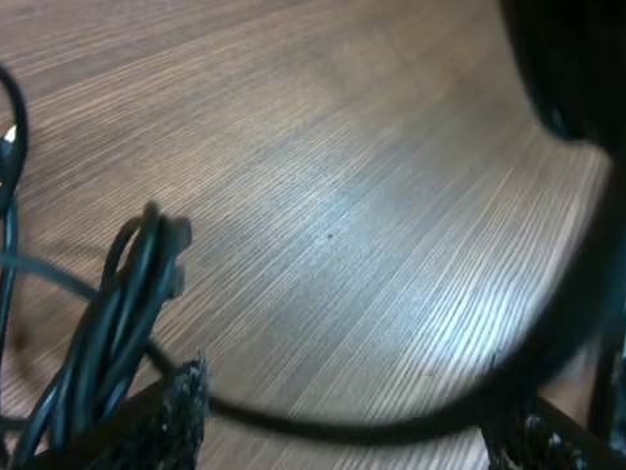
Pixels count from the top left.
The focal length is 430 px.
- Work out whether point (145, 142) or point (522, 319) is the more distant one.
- Point (522, 319)
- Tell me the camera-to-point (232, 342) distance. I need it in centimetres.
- Roughly 25.9 centimetres
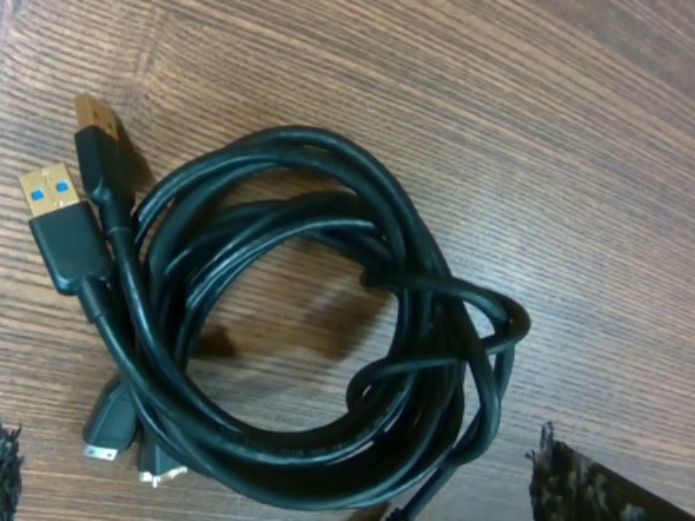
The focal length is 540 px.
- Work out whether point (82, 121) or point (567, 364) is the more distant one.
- Point (567, 364)
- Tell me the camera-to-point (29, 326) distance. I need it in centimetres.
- Roughly 15.1 centimetres
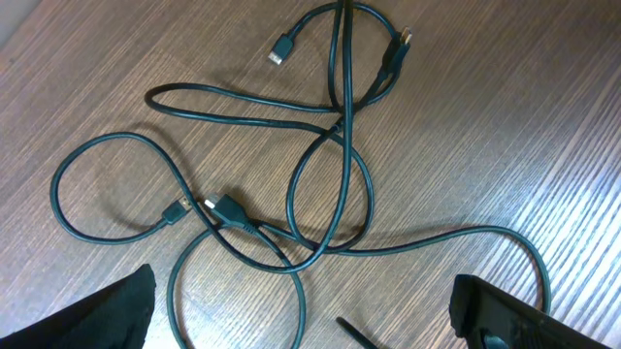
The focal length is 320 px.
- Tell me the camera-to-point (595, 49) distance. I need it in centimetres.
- Roughly 29.2 centimetres
